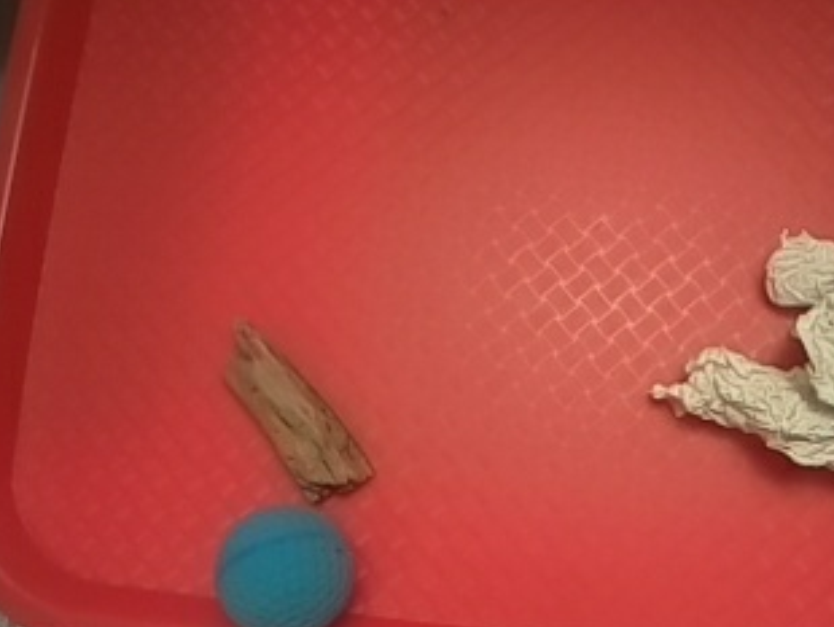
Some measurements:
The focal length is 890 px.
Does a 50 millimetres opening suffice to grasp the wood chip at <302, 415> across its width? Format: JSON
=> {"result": true}
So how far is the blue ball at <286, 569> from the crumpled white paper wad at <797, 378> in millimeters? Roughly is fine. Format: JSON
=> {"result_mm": 164}
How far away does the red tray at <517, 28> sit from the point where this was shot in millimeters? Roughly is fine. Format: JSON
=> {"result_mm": 303}
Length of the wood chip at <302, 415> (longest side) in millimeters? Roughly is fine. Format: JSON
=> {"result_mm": 63}
